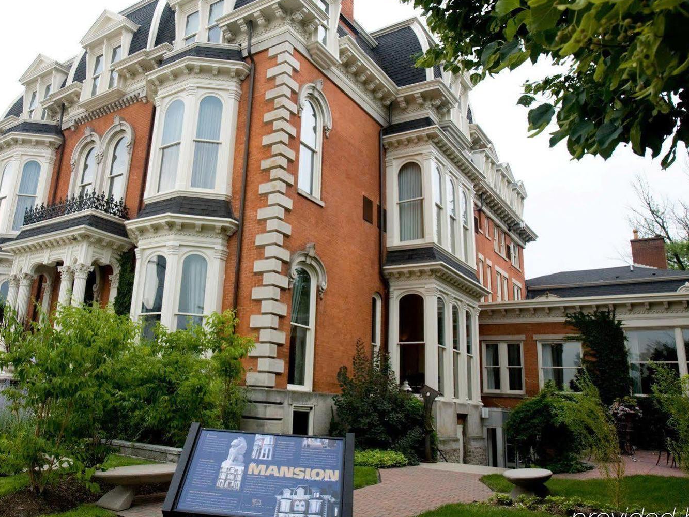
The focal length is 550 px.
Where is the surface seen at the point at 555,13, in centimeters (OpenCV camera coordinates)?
(115, -133, 304)

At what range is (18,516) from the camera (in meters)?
6.52

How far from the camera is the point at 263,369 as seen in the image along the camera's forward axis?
12977 mm

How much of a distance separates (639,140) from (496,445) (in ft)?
65.8

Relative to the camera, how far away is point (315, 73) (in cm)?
1684

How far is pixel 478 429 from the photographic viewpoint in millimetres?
20086

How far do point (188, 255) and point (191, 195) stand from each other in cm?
169

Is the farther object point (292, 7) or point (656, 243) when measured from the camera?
point (656, 243)

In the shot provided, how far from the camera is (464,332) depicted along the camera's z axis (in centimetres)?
2001

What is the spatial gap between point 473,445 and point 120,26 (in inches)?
779

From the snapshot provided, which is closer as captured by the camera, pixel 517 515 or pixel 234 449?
pixel 234 449

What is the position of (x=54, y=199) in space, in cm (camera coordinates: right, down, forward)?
(-1093, -221, 2052)

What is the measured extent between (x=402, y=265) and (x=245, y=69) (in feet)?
25.9

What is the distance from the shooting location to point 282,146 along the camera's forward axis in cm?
1470

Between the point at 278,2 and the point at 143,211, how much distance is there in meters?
7.01

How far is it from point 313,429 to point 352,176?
821cm

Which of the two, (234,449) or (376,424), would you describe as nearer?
(234,449)

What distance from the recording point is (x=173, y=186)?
15557 mm

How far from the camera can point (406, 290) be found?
18.6 m

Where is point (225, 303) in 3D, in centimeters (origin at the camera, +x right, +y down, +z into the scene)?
(-311, 118, 1427)

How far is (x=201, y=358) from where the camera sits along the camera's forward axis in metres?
11.5

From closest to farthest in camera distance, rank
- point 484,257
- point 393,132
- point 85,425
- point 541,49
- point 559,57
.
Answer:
point 559,57 → point 541,49 → point 85,425 → point 393,132 → point 484,257

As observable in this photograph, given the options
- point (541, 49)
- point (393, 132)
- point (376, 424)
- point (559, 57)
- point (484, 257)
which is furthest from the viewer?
point (484, 257)
